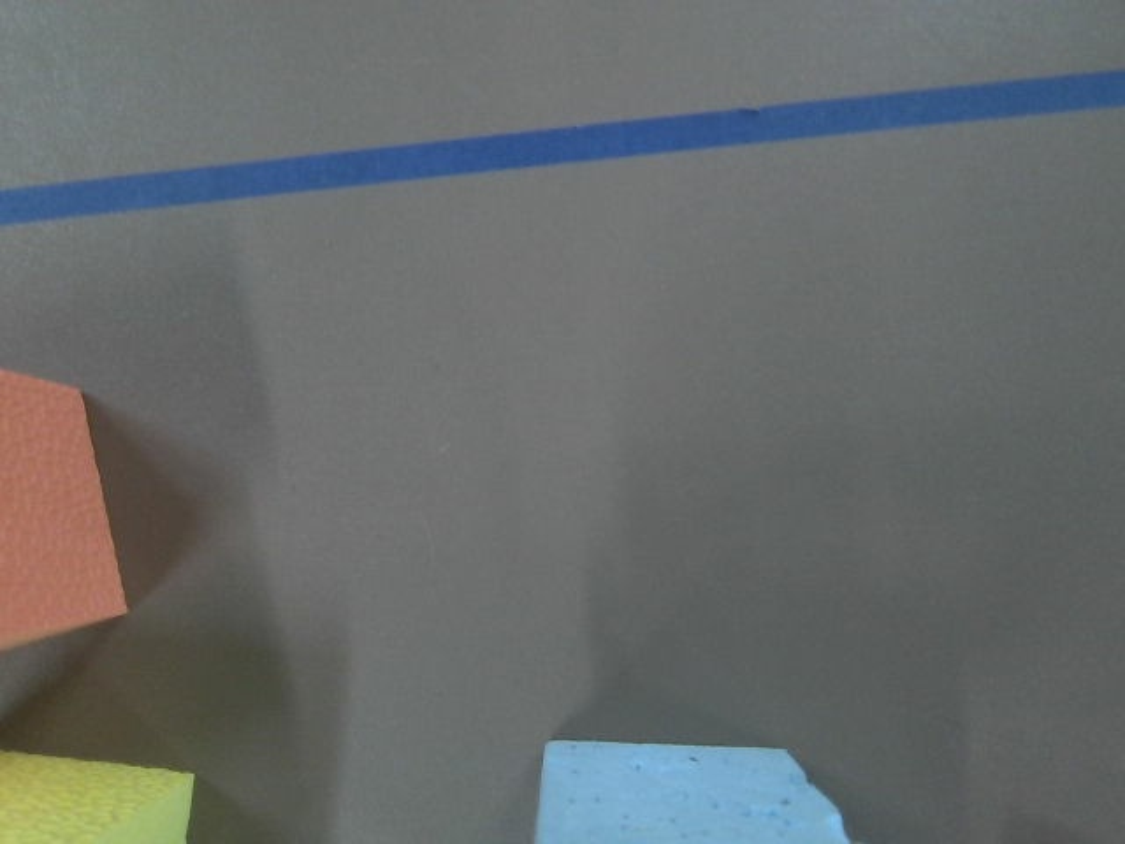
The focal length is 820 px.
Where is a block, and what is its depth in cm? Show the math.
Position in the image: (607, 792)
Endpoints: (540, 793), (820, 793)
Size in the image = 820 − 540 = 280 px
Real size ≈ 6.1 cm
Distance from the camera = focal length × real size ÷ size in the image = 820 × 6.1 ÷ 280 = 17.9 cm
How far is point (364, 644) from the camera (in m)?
0.208
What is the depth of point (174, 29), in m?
0.226
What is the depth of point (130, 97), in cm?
22.5
